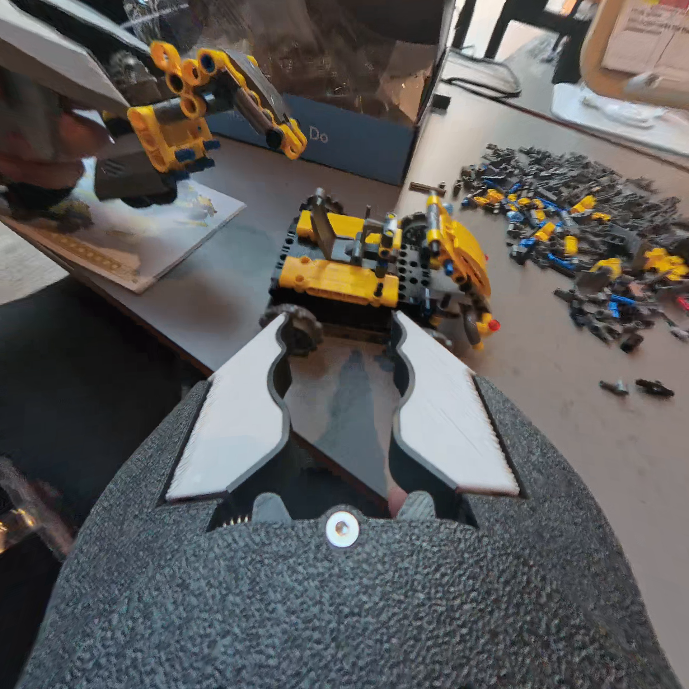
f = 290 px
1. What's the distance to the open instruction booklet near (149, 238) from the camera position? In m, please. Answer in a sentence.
It's about 0.231 meters away.
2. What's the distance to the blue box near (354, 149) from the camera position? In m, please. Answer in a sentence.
It's about 0.288 meters away.
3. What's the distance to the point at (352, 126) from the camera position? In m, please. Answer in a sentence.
It's about 0.271 meters away.
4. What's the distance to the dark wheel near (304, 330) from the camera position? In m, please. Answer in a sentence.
It's about 0.166 meters away.
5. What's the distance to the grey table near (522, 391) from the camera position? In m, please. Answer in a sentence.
It's about 0.196 meters away.
